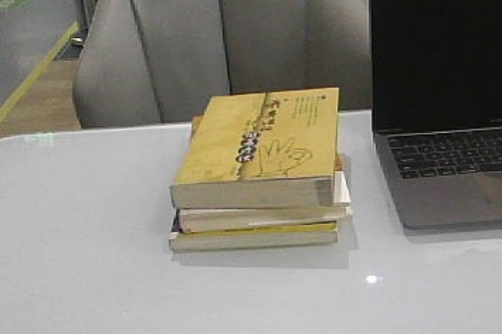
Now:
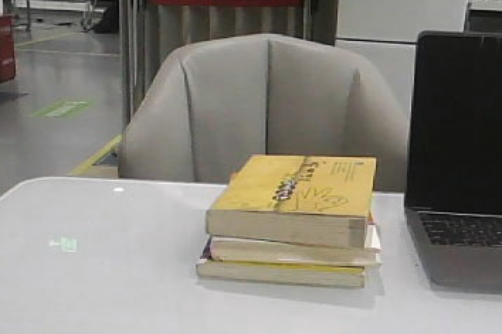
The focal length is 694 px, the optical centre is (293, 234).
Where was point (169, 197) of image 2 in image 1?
[133, 148]
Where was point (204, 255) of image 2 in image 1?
[175, 228]
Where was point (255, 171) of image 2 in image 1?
[216, 122]
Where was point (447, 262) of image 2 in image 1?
[419, 201]
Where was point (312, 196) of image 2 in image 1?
[276, 151]
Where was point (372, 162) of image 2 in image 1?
[335, 92]
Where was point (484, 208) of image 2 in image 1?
[453, 123]
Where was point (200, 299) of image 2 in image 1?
[177, 279]
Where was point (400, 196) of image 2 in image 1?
[367, 114]
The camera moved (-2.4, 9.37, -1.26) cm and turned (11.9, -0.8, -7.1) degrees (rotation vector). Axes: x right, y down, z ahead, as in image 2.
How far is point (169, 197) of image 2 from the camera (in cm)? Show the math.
In image 1: (133, 148)
Lens distortion: small
Corrected for the turn = (133, 148) rotated by (-11.9, 0.8, 7.1) degrees = (147, 274)
Shift in y = 274 - 197 = 77 px
Pixels from centre = 274 - 234 = 40 px
Depth = (focal length × move down - pixels from centre × move ahead) / shift = (694 × 9.37 - 40 × (-1.26)) / 77 = (6502.78 - (-50.4)) / 77 = 6553.18 / 77 = 85.1 cm
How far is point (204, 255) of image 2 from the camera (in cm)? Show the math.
In image 1: (175, 228)
Lens distortion: small
Corrected for the turn = (175, 228) rotated by (-11.9, 0.8, 7.1) degrees = (176, 359)
Shift in y = 359 - 255 = 104 px
Pixels from centre = 359 - 234 = 125 px
Depth = (focal length × move down - pixels from centre × move ahead) / shift = (694 × 9.37 - 125 × (-1.26)) / 104 = (6502.78 - (-157.5)) / 104 = 6660.28 / 104 = 64.0 cm
